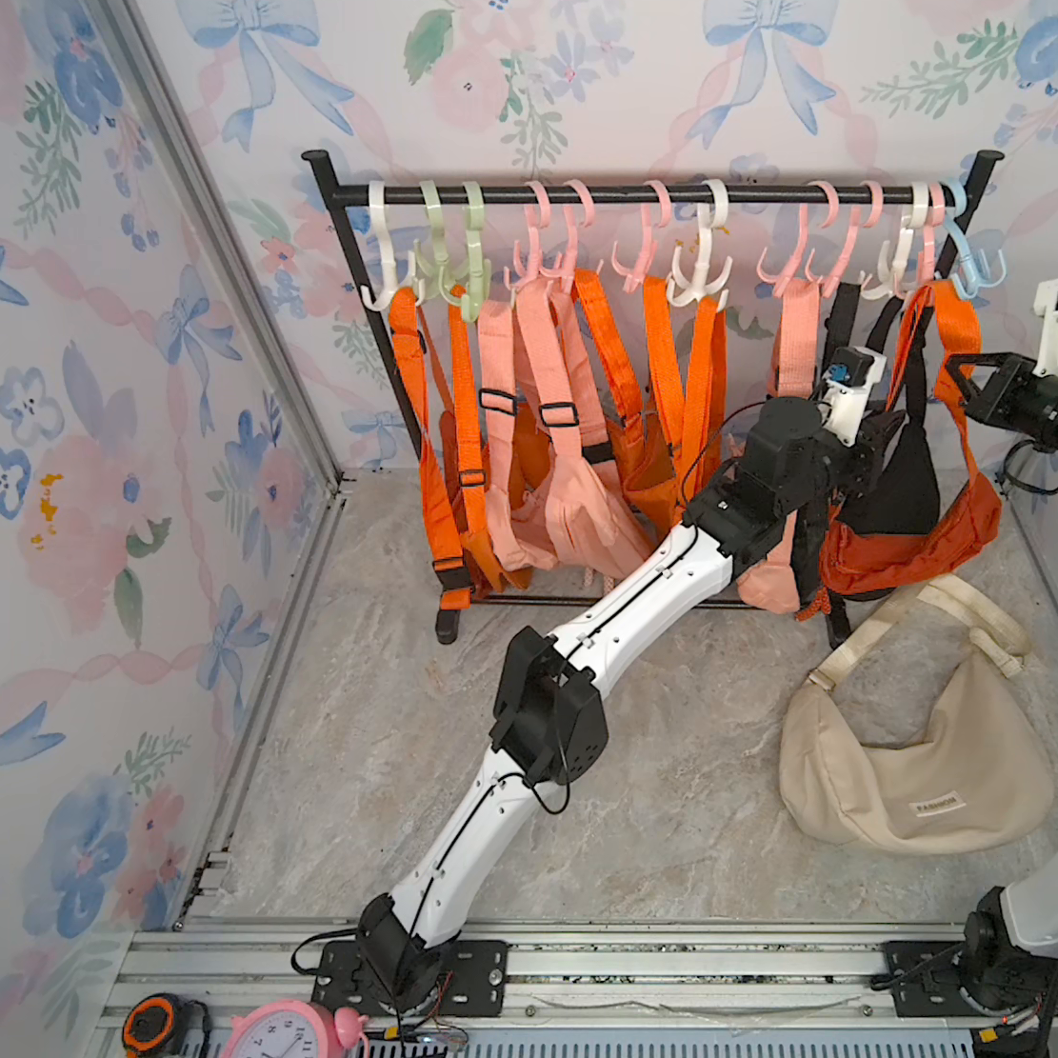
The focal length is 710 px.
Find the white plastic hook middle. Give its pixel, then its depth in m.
(714, 206), 0.668 m
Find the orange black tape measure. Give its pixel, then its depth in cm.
(153, 1024), 70.5 cm
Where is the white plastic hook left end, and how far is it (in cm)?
(395, 291), 75.6 cm
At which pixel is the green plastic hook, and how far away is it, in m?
(458, 273), 0.778 m
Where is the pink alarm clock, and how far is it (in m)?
(271, 1040), 0.700 m
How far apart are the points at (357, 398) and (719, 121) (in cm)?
68.1
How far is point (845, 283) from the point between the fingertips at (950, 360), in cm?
13.9
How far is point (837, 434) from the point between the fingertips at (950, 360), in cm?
15.9
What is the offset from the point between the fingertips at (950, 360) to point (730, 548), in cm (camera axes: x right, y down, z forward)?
-24.7, 20.0, -10.2
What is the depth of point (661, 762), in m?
0.914
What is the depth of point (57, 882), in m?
0.670
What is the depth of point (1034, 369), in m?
0.661
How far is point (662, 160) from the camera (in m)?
0.879
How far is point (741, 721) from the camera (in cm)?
95.3
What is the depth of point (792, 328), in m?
0.756
